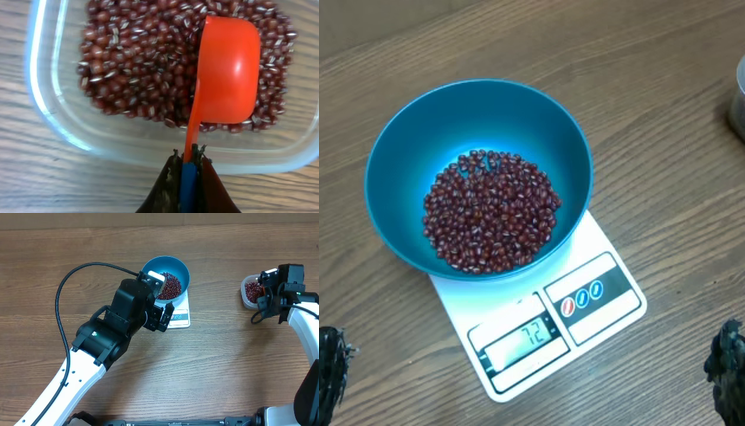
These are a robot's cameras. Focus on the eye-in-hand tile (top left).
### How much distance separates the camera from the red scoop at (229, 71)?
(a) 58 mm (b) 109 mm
(b) 109 mm

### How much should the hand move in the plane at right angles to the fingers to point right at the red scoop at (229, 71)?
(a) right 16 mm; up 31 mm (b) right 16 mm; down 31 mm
(a) right 16 mm; up 31 mm

